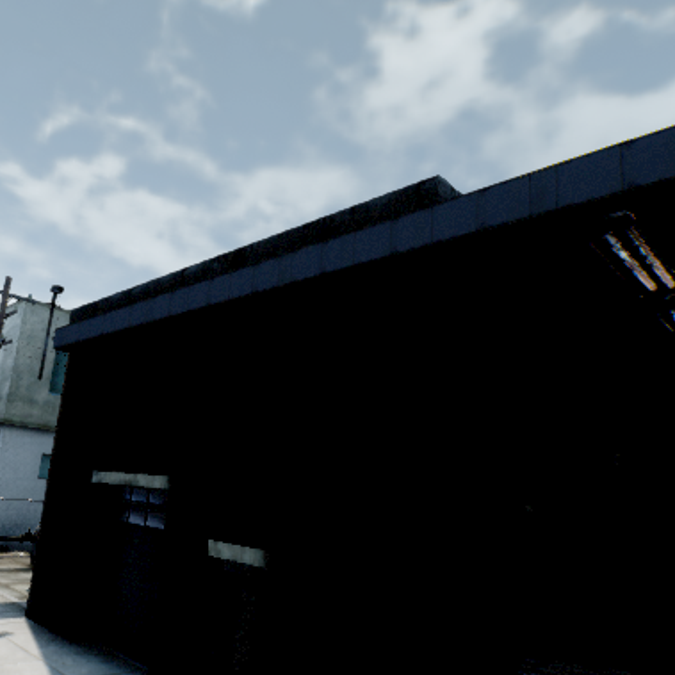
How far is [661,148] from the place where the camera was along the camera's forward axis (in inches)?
182

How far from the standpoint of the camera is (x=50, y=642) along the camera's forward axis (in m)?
9.86

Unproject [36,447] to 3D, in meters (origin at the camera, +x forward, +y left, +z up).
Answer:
(21.10, 12.19, -4.49)

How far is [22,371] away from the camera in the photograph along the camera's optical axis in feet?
68.7

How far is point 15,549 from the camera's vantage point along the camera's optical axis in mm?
19876

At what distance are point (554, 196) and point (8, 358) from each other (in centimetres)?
2223

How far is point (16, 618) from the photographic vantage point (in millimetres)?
11113

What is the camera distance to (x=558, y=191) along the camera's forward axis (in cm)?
500

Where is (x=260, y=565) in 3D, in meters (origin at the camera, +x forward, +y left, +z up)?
(7.61, 1.10, -3.16)

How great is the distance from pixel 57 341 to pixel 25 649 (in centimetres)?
569

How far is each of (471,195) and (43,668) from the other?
373 inches

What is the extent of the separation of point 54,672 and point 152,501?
126 inches

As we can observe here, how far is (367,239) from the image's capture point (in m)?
6.12

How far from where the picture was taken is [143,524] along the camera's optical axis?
1031cm

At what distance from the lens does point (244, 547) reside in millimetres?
7870

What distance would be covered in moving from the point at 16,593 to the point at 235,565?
363 inches

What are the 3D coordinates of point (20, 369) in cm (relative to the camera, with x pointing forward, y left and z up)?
(2089, 1267, -131)
